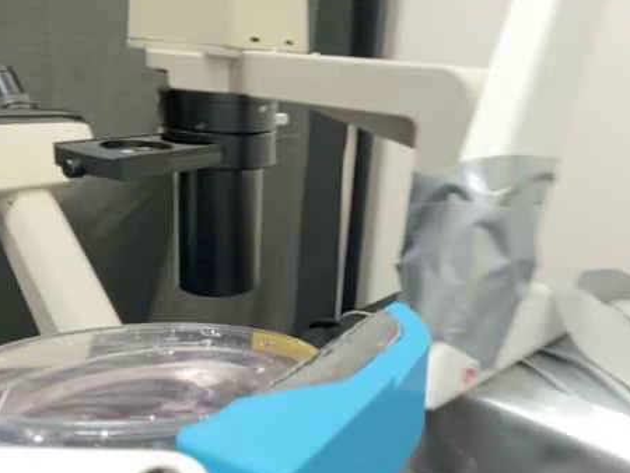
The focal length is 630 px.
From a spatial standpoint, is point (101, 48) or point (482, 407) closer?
point (482, 407)

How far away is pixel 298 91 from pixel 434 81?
0.062 m

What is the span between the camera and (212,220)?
0.308 m

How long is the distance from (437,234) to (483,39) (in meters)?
0.732

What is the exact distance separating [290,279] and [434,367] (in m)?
0.833

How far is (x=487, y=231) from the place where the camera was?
0.205 meters

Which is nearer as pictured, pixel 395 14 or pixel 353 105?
pixel 353 105

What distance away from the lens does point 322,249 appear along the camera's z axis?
108.5cm

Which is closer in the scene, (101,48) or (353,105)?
(353,105)

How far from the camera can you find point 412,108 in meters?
0.228

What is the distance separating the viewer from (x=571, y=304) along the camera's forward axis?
279mm

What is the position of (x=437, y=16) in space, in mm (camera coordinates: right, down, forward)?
(176, -316, 908)

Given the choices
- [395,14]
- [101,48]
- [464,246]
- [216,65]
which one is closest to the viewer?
[464,246]

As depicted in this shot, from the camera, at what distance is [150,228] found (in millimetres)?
796

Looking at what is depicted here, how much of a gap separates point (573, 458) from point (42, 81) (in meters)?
0.577

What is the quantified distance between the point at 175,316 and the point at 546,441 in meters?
0.711

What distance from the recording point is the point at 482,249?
20.6 cm

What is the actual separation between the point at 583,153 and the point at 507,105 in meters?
0.656

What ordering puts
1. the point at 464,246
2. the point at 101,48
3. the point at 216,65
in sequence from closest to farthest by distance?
the point at 464,246 < the point at 216,65 < the point at 101,48

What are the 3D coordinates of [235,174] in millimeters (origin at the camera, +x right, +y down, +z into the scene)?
(-37, -29, 303)

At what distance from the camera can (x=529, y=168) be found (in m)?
0.215

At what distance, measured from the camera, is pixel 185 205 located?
1.020 ft

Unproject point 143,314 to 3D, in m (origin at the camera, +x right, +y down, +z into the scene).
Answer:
(-0.219, 0.100, 0.824)
